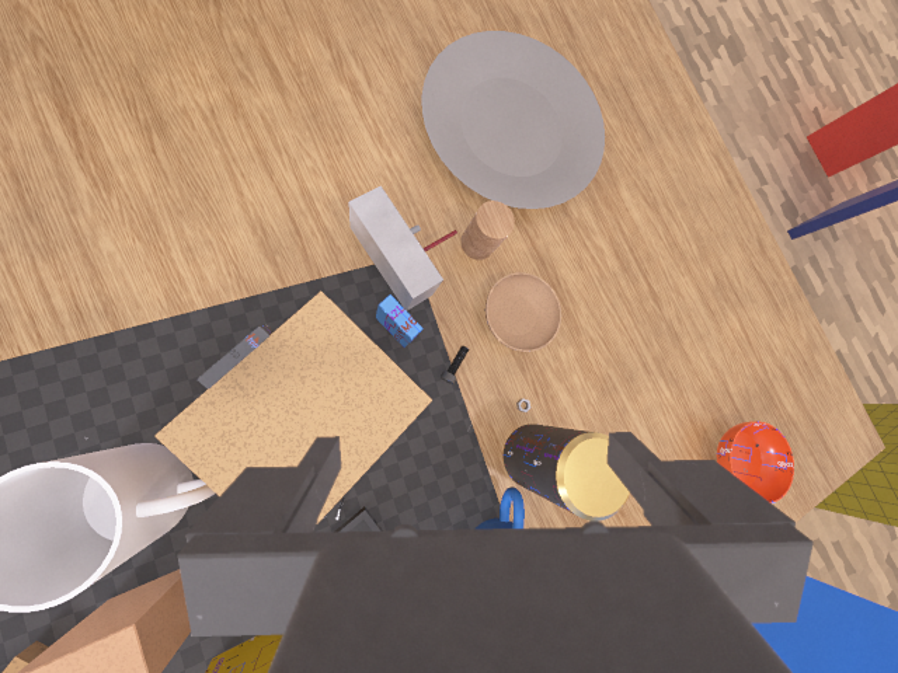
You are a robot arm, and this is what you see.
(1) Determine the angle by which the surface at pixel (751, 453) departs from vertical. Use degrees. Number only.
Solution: 90
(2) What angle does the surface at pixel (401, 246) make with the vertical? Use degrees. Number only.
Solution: 90
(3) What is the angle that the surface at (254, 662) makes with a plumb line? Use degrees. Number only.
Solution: 0
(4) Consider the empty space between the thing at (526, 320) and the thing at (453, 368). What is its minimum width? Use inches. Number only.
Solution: 1.2
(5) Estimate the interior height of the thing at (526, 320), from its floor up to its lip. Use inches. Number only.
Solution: 0.8
